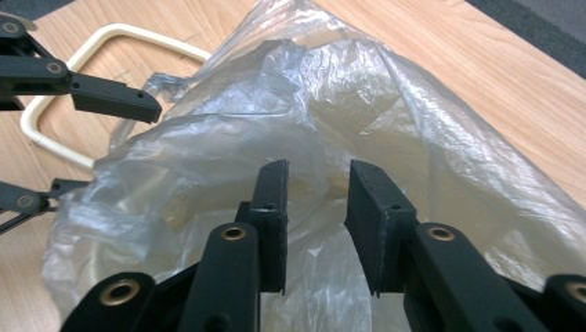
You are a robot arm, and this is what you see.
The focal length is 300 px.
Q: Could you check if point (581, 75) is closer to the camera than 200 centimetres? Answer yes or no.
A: yes
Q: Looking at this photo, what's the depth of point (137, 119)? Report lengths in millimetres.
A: approximately 165 millimetres
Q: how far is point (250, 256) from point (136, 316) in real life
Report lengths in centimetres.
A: approximately 2.2 centimetres
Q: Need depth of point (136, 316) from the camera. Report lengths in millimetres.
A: approximately 50 millimetres
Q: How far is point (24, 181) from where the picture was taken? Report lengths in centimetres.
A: approximately 28.1 centimetres
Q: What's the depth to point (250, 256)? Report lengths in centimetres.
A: approximately 6.1 centimetres
